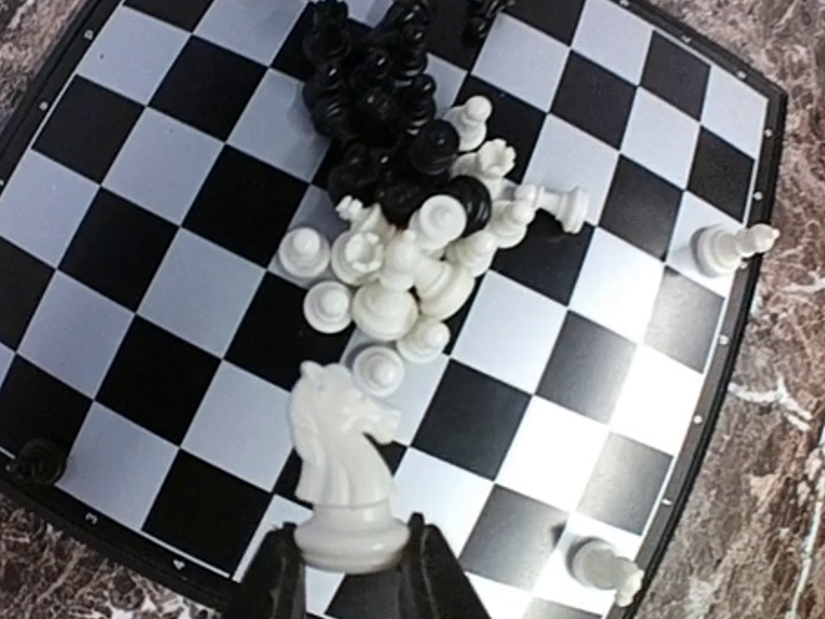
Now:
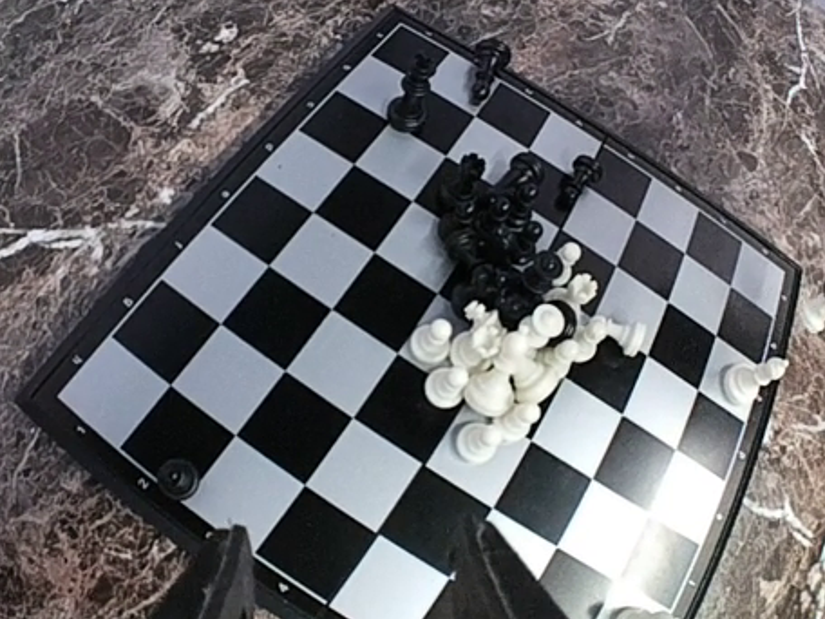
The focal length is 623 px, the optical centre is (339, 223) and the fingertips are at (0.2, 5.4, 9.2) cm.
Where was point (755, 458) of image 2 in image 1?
[741, 335]
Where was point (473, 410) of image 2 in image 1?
[365, 334]
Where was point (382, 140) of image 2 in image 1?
out of view
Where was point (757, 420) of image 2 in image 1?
[741, 292]
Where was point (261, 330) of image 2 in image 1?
[102, 268]
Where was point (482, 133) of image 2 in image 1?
out of view
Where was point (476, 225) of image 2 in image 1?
[350, 86]
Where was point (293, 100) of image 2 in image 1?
out of view
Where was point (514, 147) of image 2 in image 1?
out of view
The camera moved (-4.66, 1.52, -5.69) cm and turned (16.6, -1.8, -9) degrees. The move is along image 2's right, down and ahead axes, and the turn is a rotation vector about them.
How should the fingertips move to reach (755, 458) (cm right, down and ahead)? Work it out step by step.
Match in image 1: (741, 335)
Lens distortion: too large to triangulate
Estimated depth ≈ 23.0 cm
Right of the camera ≈ 19.4 cm
Down from the camera ≈ 10.9 cm
Offset = (right, down, depth) − fingertips = (19.4, 10.9, 23.0) − (0.2, 5.4, 9.2) = (19.2, 5.5, 13.8) cm
Would the fingertips close on that exact spot? no
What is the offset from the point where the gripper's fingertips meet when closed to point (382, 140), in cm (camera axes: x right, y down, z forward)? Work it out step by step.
Match in image 1: out of view, so can't triangulate
Estimated depth ≈ 29.1 cm
Right of the camera = (x − centre x) × depth ÷ focal length = (382 − 339) × 29.1 ÷ 623 = 2.0 cm
Down from the camera = (y − centre y) × depth ÷ focal length = (140 − 223) × 29.1 ÷ 623 = -3.9 cm
Offset = (right, down, depth) − fingertips = (2.0, -3.9, 29.1) − (0.2, 5.4, 9.2) = (1.8, -9.3, 19.9) cm
Would the fingertips close on that exact spot? no
